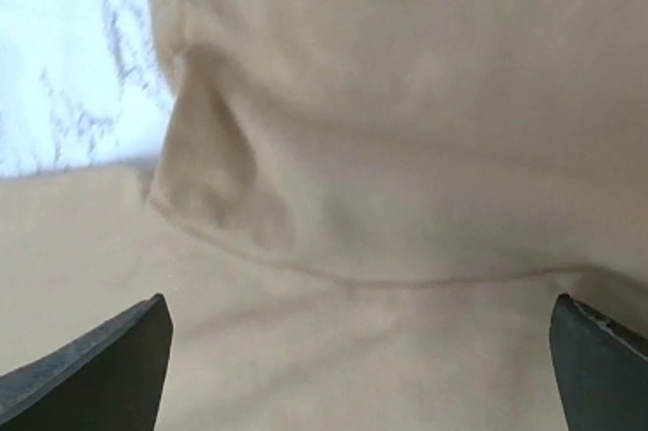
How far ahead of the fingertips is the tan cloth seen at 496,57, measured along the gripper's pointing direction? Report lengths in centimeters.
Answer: Close to 6 cm.
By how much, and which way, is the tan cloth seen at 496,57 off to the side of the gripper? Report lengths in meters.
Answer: My estimate is 0.03 m right.
